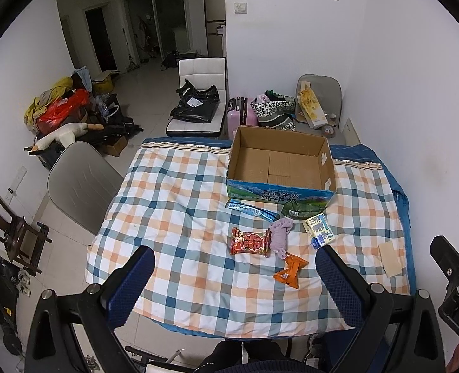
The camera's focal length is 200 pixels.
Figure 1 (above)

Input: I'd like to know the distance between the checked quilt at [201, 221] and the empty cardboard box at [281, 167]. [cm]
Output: About 35.0 centimetres.
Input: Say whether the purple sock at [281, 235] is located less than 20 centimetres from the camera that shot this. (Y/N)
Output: N.
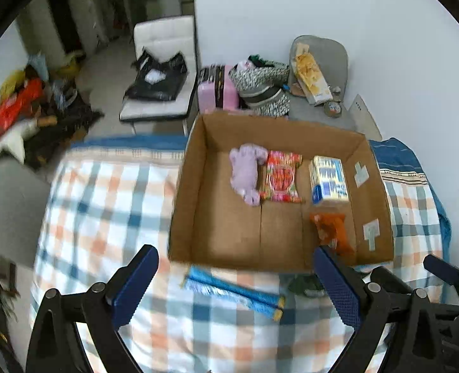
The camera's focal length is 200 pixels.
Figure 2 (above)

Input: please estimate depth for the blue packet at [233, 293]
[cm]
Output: About 31.2 centimetres.
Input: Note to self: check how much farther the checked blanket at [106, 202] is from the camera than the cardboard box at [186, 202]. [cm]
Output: About 6.2 centimetres.
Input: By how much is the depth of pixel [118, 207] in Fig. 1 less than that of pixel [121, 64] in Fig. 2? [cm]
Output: 144.2 centimetres.
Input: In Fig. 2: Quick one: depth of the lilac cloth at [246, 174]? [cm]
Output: About 37.3 centimetres.
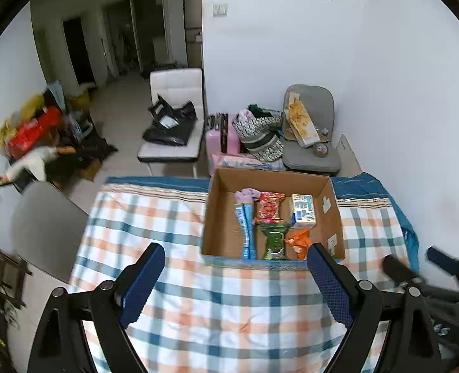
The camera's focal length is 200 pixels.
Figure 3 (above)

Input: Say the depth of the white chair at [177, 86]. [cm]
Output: About 122.8 centimetres.
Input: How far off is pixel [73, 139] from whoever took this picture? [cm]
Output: About 151.8 centimetres.
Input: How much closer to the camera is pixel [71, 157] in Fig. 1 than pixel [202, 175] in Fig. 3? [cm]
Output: 82.8 centimetres.
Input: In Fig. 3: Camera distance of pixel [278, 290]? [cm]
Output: About 43.8 centimetres.
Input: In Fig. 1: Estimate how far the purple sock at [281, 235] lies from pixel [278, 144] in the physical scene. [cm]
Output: About 35.2 centimetres.
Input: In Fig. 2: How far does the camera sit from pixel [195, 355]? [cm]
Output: About 25.6 centimetres.
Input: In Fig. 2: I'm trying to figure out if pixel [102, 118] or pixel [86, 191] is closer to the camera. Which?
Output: Pixel [86, 191].
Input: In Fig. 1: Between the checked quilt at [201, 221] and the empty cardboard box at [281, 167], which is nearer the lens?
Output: The checked quilt.
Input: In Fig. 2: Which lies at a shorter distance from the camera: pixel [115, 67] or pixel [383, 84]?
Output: Pixel [383, 84].
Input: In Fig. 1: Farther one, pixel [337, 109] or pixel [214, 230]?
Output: Pixel [337, 109].
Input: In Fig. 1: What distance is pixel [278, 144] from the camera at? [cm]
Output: About 72.2 centimetres.
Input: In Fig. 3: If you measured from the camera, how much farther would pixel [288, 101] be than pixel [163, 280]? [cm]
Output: About 75.4 centimetres.
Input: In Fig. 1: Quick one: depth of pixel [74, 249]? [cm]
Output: About 121.4 centimetres.
